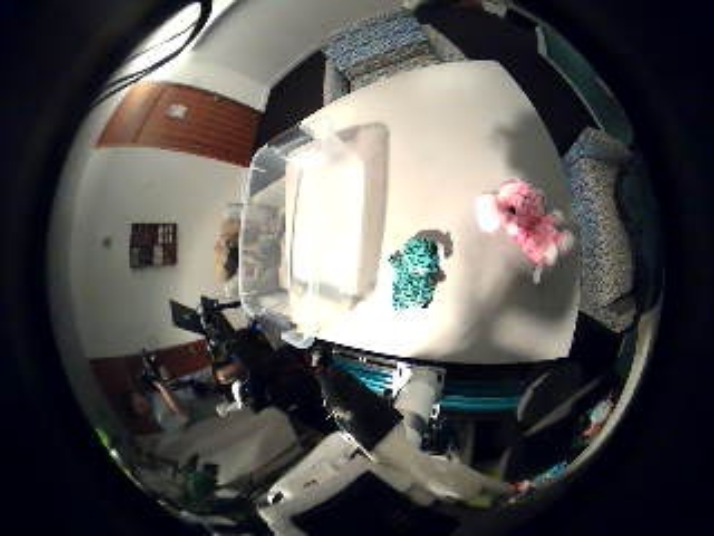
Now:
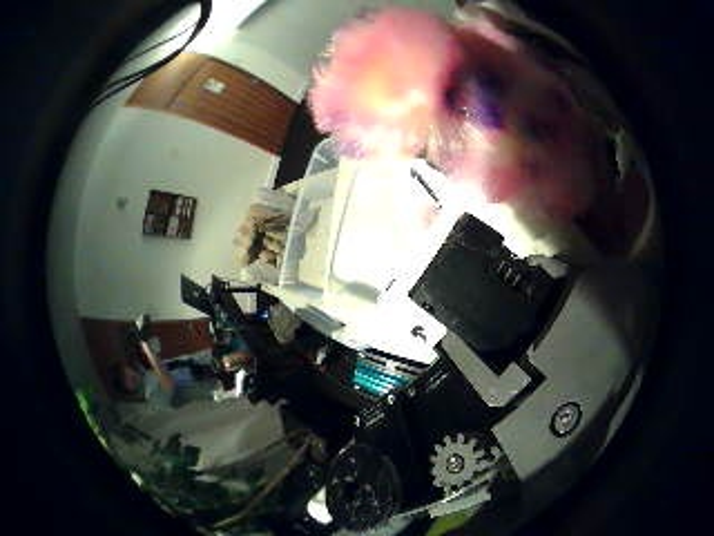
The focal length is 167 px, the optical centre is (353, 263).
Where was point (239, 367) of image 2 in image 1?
[234, 379]
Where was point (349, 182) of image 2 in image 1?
[295, 182]
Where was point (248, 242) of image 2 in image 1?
[224, 258]
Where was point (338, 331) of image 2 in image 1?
[288, 332]
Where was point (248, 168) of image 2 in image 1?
[222, 185]
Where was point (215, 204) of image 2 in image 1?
[195, 226]
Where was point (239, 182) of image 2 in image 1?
[215, 199]
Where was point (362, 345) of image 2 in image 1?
[303, 343]
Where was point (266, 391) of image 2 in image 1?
[266, 399]
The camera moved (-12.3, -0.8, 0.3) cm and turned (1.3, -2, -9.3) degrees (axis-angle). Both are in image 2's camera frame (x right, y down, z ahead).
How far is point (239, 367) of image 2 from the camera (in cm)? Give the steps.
In image 1: (234, 379)
Lens distortion: too large to triangulate
Estimated depth ≈ 64.4 cm
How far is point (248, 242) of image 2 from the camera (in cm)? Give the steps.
In image 1: (224, 258)
Lens distortion: too large to triangulate
Estimated depth ≈ 86.9 cm
